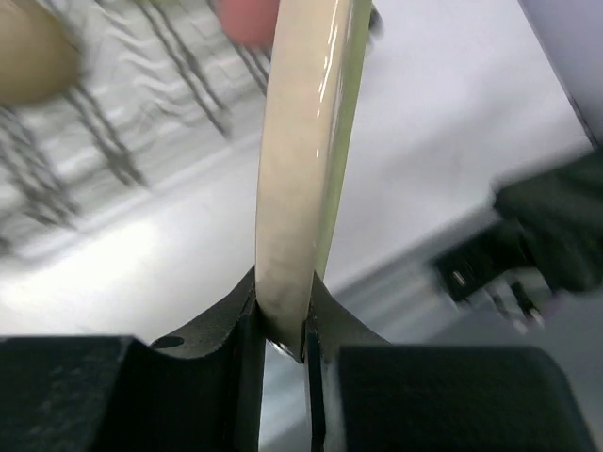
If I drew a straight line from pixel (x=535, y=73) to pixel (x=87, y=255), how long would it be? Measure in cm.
approximately 64.5 cm

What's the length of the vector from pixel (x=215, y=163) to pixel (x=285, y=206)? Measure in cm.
approximately 34.0 cm

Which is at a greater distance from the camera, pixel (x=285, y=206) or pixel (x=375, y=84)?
pixel (x=375, y=84)

